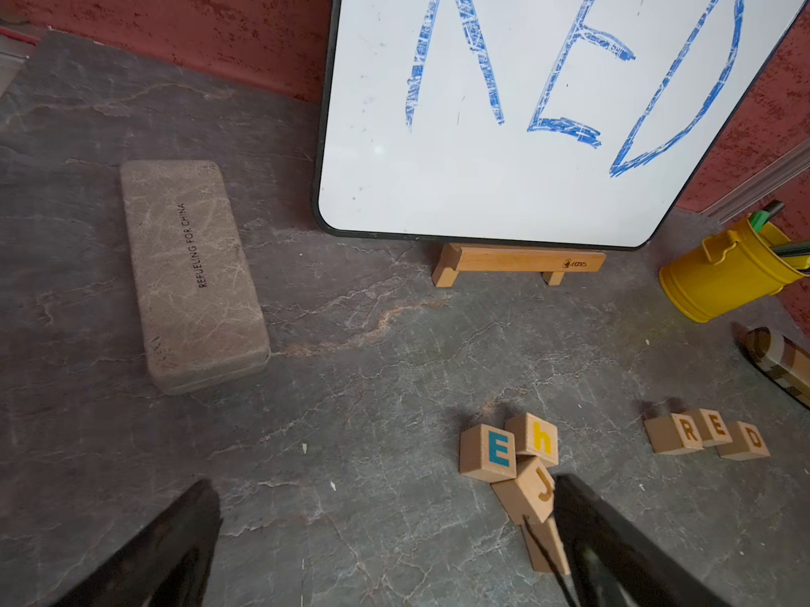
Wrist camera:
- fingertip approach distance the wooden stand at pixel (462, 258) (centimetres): 21
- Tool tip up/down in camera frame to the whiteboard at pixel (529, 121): up
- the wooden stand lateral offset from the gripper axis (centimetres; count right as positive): 6
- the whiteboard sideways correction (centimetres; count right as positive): 11
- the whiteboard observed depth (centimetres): 27
